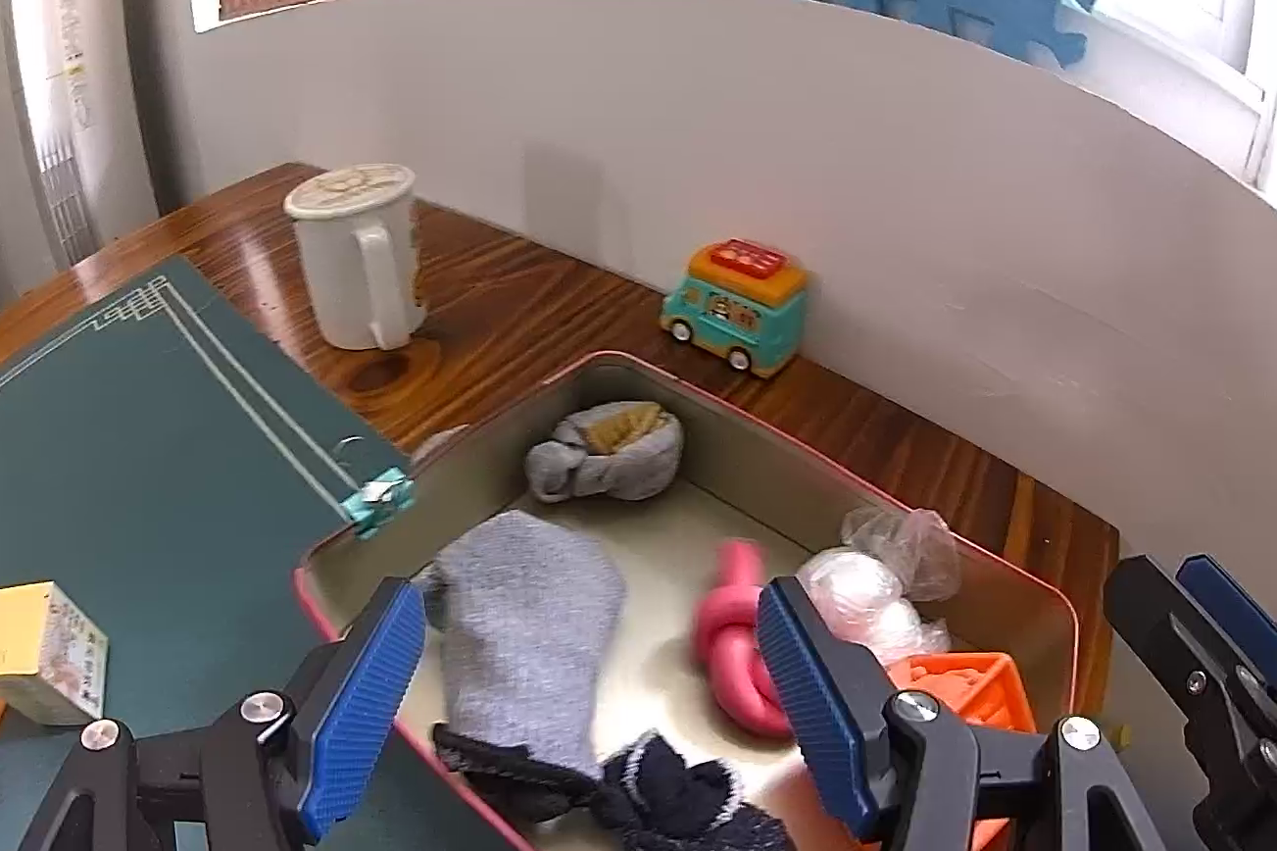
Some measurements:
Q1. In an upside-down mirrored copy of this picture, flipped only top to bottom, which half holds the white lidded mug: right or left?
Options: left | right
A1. left

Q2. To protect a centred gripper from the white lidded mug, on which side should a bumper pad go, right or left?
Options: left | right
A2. left

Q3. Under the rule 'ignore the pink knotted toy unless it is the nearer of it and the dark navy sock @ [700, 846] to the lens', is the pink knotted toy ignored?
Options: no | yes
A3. yes

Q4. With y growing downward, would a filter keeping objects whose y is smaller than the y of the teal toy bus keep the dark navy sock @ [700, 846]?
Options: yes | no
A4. no

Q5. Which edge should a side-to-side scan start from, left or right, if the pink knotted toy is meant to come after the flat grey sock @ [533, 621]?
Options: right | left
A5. left

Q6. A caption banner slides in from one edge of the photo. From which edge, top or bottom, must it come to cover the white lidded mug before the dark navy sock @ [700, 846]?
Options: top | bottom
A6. top

